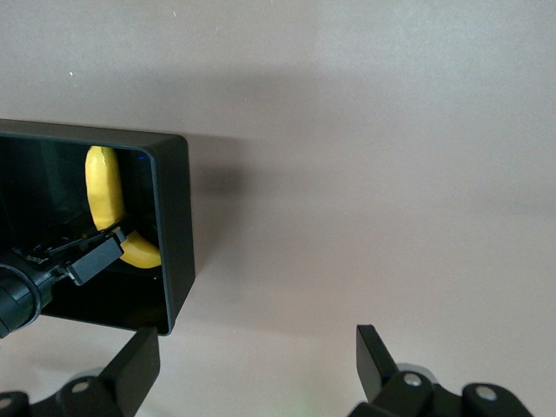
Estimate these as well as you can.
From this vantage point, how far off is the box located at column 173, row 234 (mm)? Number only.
398
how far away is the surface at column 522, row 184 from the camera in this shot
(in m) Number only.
0.371
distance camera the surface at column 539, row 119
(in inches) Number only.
13.5
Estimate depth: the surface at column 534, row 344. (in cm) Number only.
44.9
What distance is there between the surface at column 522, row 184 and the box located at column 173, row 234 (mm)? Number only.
402
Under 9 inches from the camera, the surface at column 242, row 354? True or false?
false
